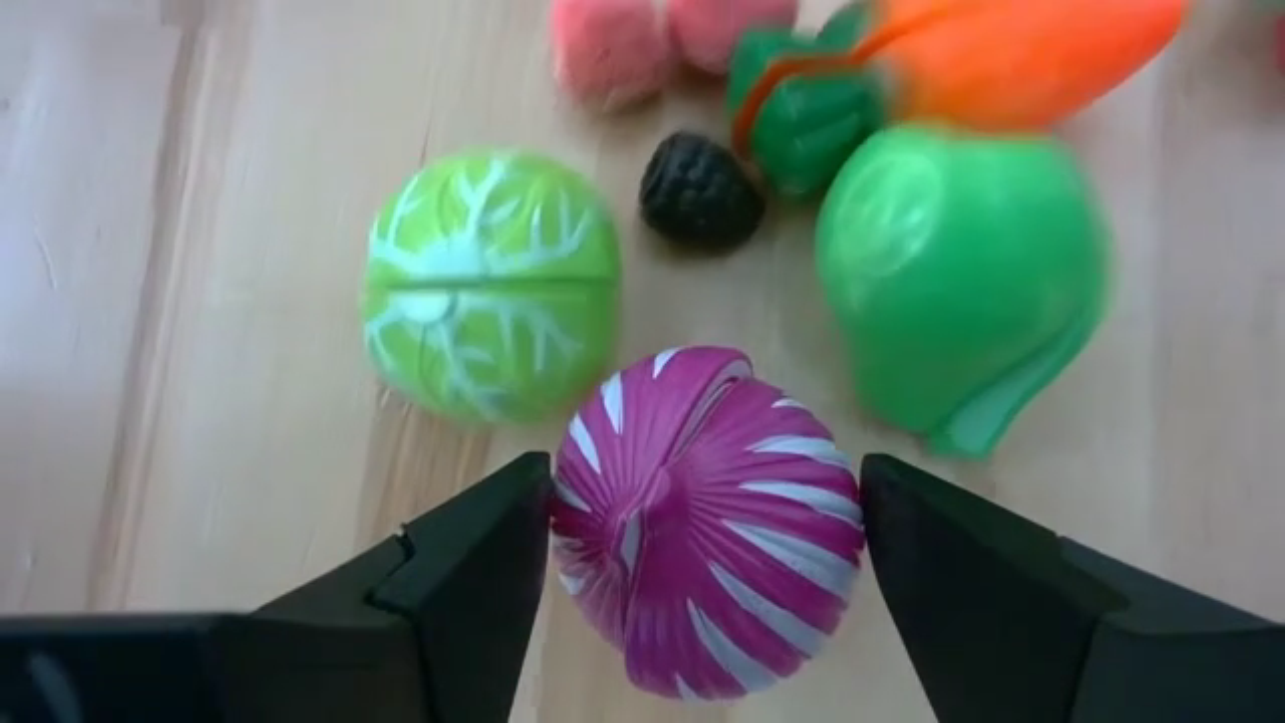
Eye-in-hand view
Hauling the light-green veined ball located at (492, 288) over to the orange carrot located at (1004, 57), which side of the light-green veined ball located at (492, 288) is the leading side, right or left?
right
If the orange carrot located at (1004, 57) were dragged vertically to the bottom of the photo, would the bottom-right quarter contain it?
yes
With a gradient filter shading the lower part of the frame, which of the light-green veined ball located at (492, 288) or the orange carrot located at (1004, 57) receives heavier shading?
the light-green veined ball
